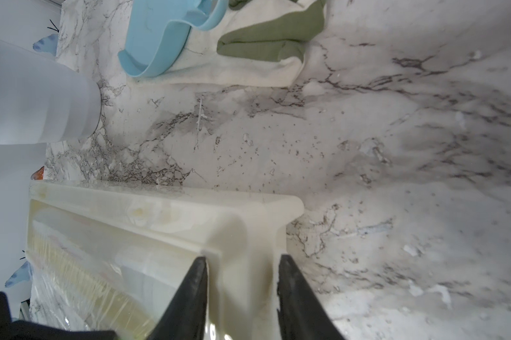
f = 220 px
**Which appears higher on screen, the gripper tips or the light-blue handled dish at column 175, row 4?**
the light-blue handled dish at column 175, row 4

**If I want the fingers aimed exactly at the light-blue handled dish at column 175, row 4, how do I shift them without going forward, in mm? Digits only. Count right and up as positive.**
(-66, 109)

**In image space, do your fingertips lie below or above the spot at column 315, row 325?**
above

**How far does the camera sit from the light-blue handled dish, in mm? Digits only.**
220

